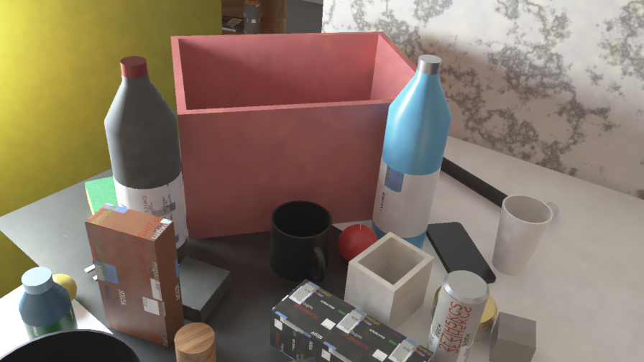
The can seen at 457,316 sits 632 mm from the camera.
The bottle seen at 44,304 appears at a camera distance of 612 mm.
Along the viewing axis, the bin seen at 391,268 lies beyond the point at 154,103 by 118 mm.
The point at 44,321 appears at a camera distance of 616 mm.
